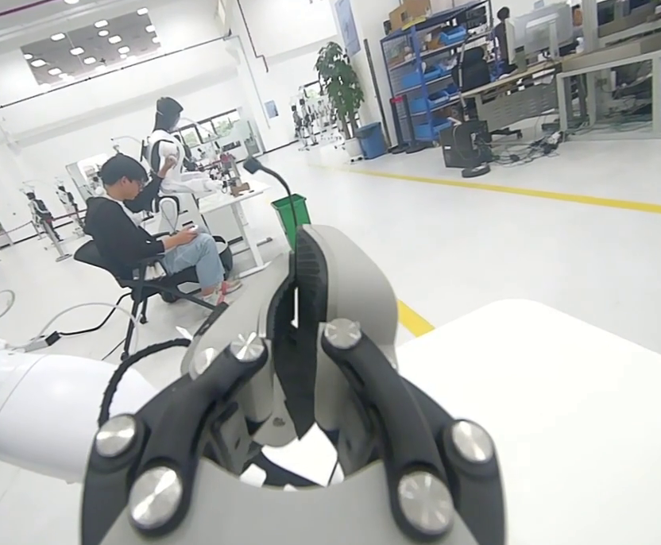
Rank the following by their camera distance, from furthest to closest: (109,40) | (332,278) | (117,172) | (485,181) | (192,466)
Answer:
(109,40) → (485,181) → (117,172) → (332,278) → (192,466)

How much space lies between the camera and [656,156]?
2.639 metres

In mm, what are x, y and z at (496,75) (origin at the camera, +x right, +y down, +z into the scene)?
(1743, -2118, 3850)

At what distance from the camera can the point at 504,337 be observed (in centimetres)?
54.8

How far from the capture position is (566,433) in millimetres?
403

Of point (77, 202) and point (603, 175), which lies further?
point (77, 202)

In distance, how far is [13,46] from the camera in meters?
5.211

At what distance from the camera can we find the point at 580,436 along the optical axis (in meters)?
0.397

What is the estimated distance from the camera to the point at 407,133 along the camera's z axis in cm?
486.4

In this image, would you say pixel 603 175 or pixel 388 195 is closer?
pixel 603 175

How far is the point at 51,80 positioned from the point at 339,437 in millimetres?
8088

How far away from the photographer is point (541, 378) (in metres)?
0.471

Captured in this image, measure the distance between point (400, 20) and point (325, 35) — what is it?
251.2 cm

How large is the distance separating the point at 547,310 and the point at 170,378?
1836 millimetres

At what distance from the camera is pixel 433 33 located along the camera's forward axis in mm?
4247

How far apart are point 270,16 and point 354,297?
7.629 metres

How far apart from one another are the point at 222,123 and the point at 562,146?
5.361 m

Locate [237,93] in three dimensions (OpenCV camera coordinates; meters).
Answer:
(-1.813, -3.451, 6.388)

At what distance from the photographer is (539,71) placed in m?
3.410

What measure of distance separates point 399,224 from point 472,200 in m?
0.605

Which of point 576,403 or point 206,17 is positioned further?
point 206,17

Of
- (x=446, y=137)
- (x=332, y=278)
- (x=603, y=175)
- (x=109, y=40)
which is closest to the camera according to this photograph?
(x=332, y=278)

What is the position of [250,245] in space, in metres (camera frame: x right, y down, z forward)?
(-0.672, -0.235, 2.856)
